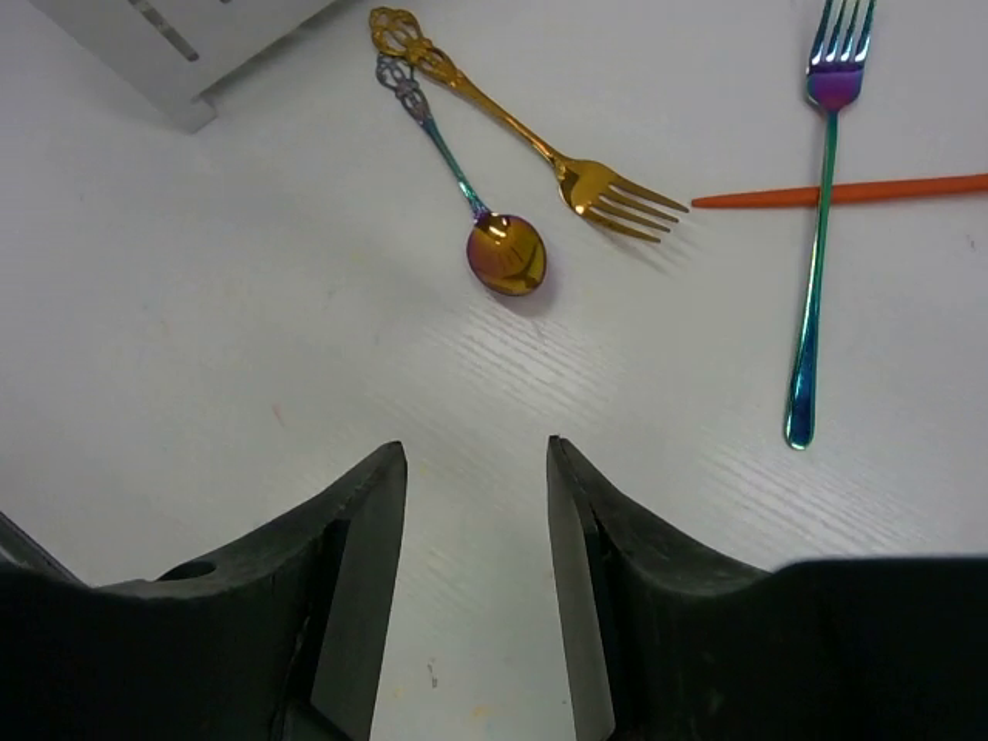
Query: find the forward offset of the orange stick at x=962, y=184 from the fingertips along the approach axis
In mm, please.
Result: 142 millimeters
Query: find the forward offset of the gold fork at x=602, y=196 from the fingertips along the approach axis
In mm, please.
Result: 165 millimeters
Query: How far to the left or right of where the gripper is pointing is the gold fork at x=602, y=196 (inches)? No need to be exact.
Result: right: 2 inches
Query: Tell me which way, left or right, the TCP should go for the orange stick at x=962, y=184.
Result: right
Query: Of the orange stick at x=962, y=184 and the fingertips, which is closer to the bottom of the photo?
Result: the fingertips
